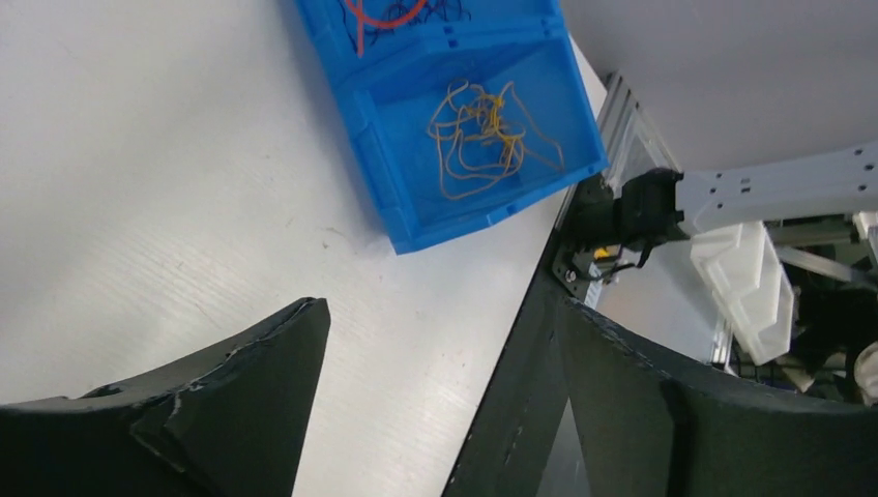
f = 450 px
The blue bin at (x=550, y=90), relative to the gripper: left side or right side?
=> Right
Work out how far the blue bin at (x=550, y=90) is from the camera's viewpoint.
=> 475 millimeters
